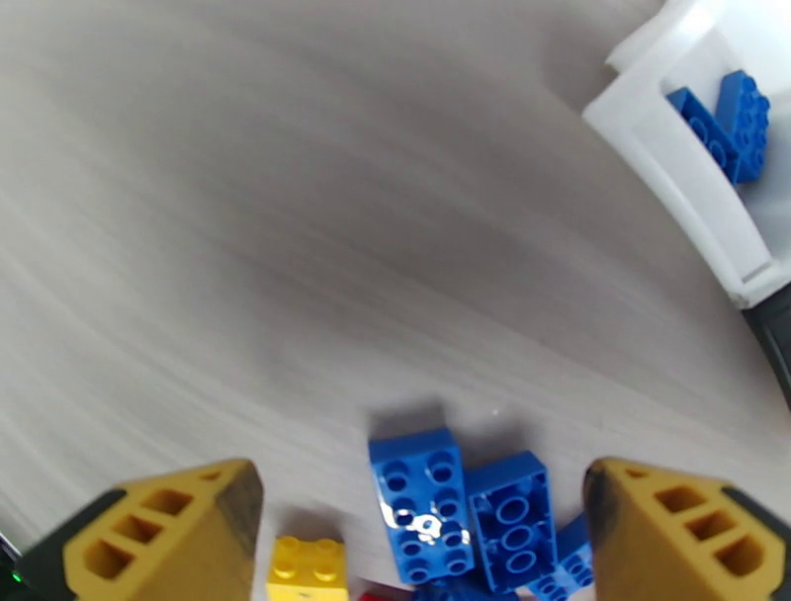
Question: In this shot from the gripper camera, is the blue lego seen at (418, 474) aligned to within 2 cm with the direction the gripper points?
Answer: No.

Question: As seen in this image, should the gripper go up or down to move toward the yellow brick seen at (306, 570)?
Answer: Down.

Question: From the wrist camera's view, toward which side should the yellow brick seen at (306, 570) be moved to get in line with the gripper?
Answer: Right.

